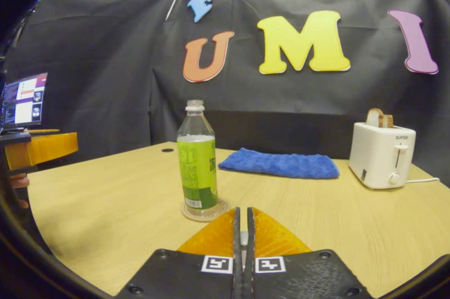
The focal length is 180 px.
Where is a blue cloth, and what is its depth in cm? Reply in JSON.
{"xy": [300, 166], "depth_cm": 49.7}
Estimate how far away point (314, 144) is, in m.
0.61
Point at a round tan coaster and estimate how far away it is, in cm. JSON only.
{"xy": [204, 219], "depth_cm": 24.9}
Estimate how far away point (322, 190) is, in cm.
36.3
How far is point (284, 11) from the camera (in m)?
0.61
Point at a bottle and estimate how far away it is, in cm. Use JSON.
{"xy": [194, 136], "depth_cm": 24.0}
